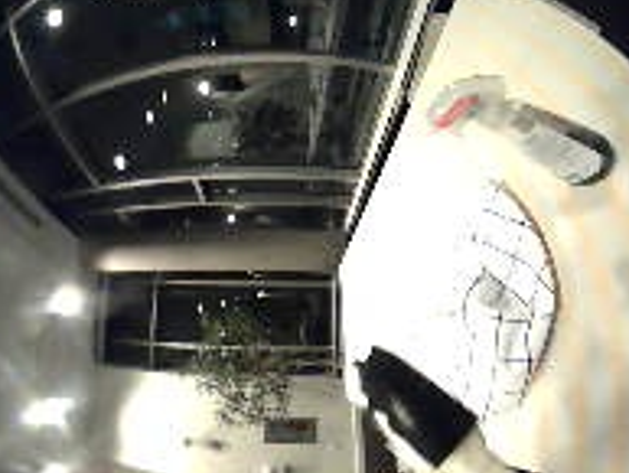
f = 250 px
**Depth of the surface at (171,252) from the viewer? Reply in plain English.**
About 3.04 metres.

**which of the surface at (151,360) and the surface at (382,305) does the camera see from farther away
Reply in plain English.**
The surface at (151,360), by depth.

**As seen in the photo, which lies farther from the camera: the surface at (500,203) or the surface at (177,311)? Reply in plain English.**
The surface at (177,311) is farther.

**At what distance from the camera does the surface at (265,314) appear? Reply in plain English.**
4.30 metres or so.

